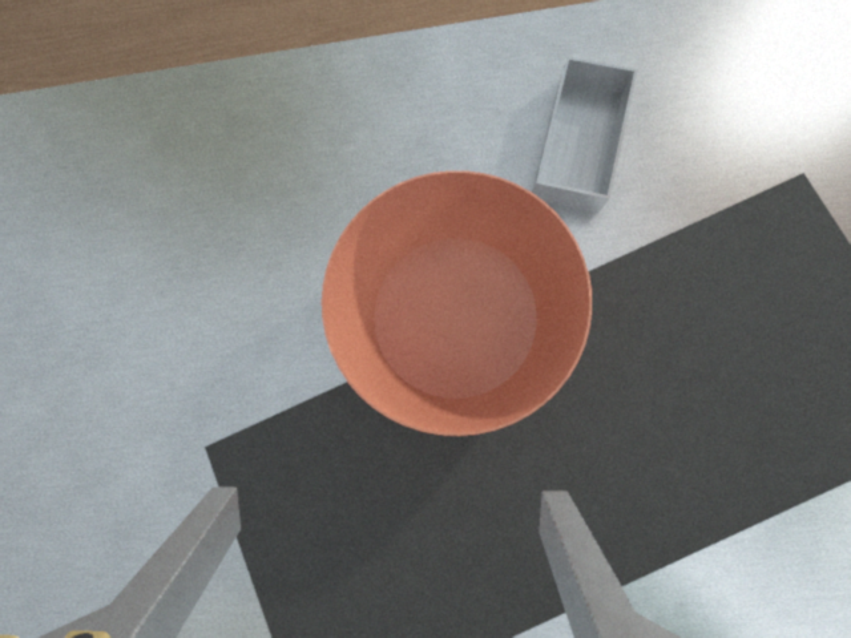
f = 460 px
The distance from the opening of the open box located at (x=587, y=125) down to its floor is 0.029 metres.
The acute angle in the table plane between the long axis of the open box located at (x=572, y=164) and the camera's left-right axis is 75°.
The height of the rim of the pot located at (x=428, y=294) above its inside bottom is 0.080 metres.
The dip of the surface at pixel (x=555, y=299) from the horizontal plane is 68°.
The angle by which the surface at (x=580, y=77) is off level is 89°.
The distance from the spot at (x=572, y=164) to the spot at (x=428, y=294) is 0.171 metres.
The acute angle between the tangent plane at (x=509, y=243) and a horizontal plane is 62°.
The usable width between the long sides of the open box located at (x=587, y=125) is 0.054 metres.
